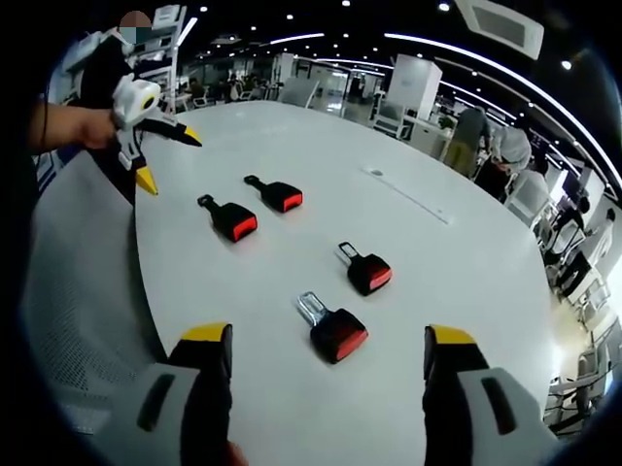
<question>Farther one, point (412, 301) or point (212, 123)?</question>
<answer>point (212, 123)</answer>
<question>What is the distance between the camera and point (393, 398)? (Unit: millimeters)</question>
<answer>164</answer>
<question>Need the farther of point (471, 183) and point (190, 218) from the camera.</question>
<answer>point (471, 183)</answer>
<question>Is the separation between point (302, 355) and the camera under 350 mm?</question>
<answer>yes</answer>
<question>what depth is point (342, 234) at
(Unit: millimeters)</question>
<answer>346</answer>
